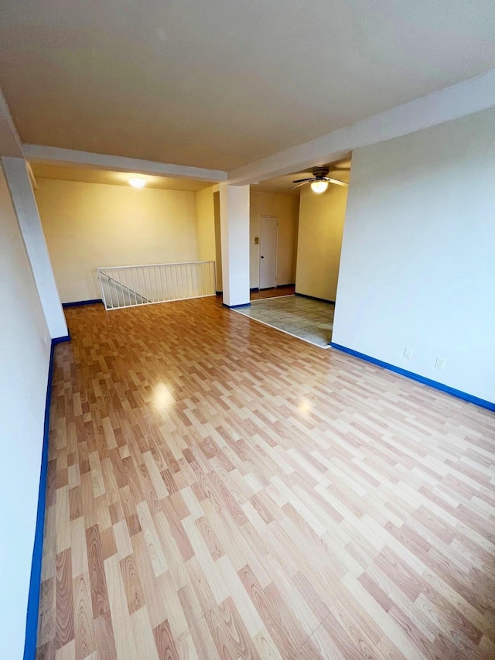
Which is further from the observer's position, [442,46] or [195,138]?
[195,138]

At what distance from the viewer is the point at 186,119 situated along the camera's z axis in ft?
8.34

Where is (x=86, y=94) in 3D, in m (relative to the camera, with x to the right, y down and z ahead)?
(-1.33, -1.94, 2.08)

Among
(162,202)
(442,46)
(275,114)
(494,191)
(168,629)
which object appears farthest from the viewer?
(162,202)

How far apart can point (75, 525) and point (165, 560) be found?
571mm

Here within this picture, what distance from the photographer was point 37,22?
1370mm

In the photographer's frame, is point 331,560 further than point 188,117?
No

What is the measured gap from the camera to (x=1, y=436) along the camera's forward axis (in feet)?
3.75

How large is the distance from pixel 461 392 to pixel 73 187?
7.52m

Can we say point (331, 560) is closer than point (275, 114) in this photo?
Yes

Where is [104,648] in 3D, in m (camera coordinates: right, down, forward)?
(-0.55, 1.22, 0.97)

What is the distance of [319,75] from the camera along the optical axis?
6.08 ft

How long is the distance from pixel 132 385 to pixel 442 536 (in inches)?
107

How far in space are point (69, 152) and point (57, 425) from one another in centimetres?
345

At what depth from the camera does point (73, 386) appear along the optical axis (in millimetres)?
2719

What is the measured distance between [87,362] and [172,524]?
8.36 feet

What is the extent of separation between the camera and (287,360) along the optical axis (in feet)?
10.9

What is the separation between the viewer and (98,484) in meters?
1.64

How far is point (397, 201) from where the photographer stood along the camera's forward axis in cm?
263

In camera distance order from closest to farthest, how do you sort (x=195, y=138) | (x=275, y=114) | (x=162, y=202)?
(x=275, y=114), (x=195, y=138), (x=162, y=202)

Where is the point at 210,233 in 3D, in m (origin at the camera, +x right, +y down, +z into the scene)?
(-0.97, -2.55, 6.66)

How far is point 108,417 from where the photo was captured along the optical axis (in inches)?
88.5

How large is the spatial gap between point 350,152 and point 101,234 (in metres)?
5.56
